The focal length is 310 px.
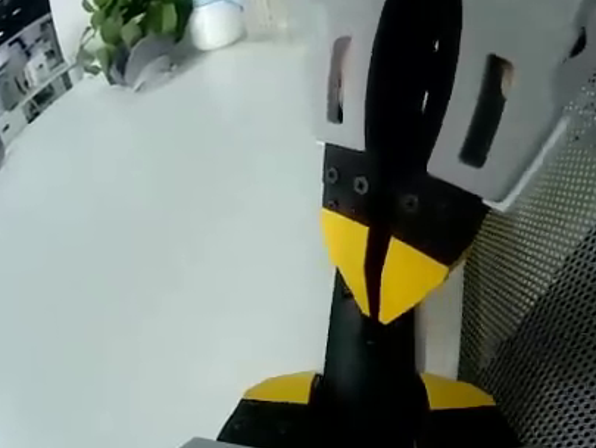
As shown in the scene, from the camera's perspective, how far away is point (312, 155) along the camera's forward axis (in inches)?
9.35

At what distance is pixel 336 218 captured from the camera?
120 millimetres

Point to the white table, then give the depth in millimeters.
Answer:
(119,254), 207 millimeters

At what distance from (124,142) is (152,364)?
0.287 metres

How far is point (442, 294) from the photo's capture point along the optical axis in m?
0.142

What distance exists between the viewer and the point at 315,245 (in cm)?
18.0

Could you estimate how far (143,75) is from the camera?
0.443 meters

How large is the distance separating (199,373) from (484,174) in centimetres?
15.2

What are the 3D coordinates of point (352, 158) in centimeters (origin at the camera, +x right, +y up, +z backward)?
(1.8, 2.2, -10.2)

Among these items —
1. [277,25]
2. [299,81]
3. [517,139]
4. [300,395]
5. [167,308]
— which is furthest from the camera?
[277,25]

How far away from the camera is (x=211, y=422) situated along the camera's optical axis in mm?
123

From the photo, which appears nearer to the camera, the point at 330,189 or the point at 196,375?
the point at 330,189

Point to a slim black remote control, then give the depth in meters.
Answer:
(362, 423), 0.092 meters

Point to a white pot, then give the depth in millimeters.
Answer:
[215,21], 481 millimeters

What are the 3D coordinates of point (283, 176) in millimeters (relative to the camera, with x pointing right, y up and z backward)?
(-11, 35, -228)

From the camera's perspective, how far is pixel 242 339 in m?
0.150

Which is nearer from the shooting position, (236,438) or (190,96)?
(236,438)

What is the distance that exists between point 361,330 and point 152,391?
0.384 ft

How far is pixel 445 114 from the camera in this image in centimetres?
7.7

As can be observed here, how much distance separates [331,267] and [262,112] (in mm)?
200
